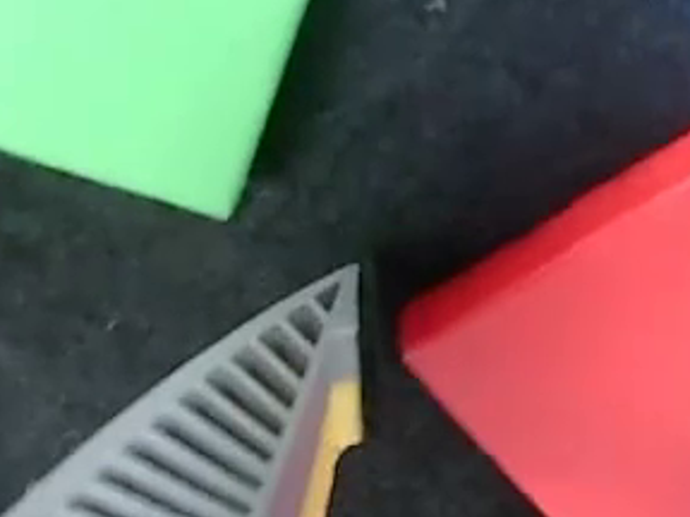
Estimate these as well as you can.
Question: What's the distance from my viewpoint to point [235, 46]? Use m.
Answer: 0.106 m or so.

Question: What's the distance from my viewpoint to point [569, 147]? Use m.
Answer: 0.122 m or so.

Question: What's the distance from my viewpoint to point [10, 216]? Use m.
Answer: 0.132 m or so.

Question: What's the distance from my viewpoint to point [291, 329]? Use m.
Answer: 0.116 m or so.

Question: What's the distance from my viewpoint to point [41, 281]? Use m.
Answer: 0.137 m or so.

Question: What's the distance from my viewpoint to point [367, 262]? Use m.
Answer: 0.131 m or so.

